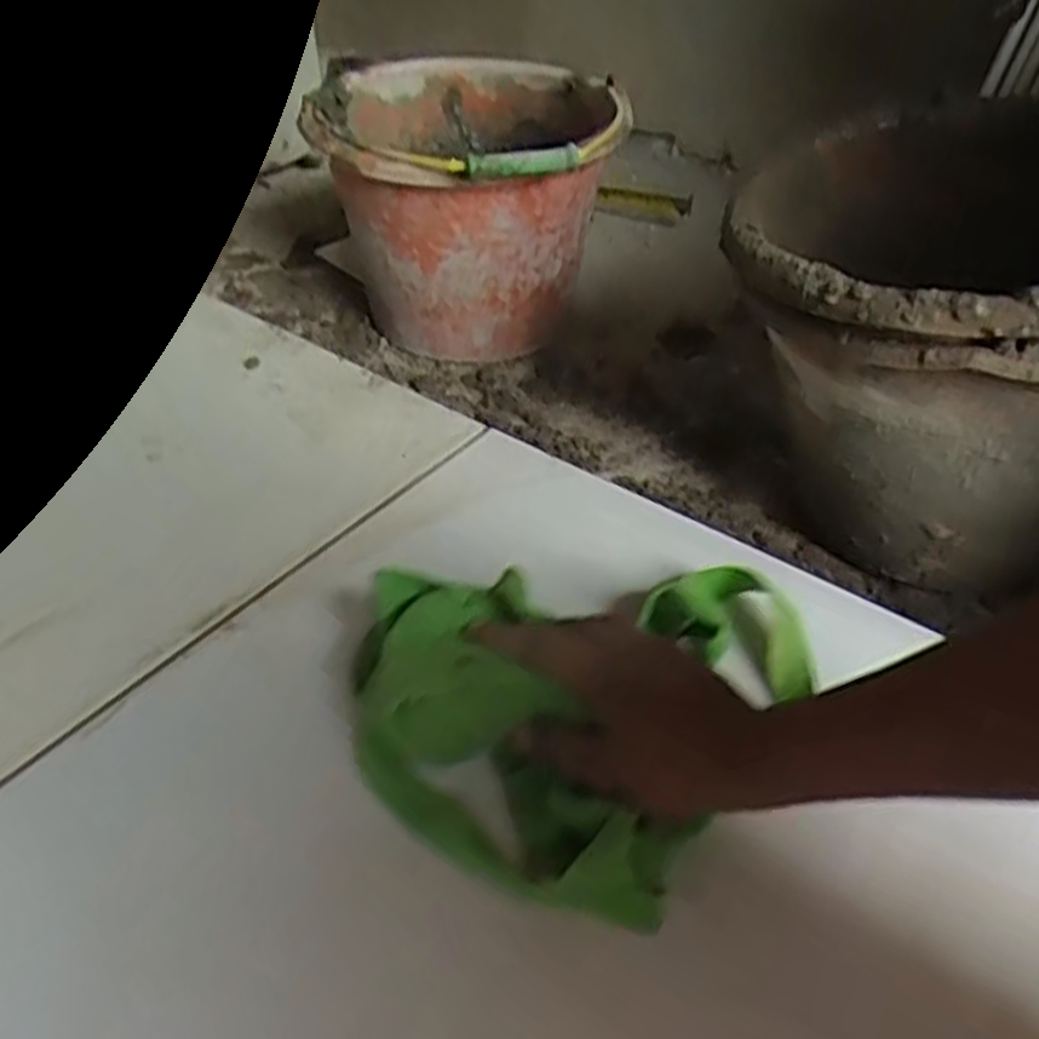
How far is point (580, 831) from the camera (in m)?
0.473
